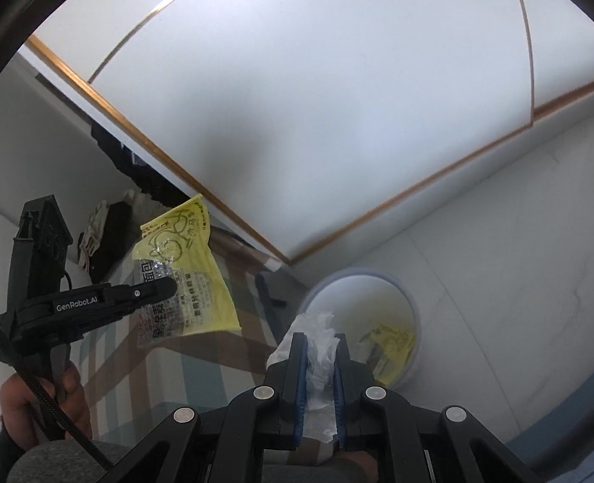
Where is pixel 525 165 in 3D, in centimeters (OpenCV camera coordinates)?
(64.0, -24.6, 51.5)

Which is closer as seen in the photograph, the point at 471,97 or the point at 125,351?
the point at 125,351

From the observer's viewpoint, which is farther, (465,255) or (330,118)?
(465,255)

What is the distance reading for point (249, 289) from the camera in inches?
19.99

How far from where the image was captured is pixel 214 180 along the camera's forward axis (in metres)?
0.400

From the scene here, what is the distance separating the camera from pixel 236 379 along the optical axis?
29.1 cm

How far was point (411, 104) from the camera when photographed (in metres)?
0.376

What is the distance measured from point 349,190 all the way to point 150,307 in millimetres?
409

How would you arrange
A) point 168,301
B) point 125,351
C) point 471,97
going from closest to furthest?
point 168,301, point 125,351, point 471,97

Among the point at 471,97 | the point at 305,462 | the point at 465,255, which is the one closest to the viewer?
the point at 305,462

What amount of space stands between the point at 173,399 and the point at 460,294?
0.561m

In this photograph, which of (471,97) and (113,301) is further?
(471,97)

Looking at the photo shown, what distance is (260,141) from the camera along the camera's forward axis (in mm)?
376

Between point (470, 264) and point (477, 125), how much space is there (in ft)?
1.042

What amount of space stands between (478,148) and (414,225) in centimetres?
26.6

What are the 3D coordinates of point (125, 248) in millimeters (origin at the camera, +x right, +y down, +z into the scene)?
(-995, 8, 1278)

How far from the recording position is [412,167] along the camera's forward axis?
483 mm

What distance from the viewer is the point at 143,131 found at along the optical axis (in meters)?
0.303

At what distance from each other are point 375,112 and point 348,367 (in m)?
0.406

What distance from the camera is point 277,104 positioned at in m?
0.339

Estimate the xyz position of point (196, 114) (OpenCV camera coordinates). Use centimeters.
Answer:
(-14.1, -18.0, 31.6)

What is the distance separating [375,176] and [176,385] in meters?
0.465

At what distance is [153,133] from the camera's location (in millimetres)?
311
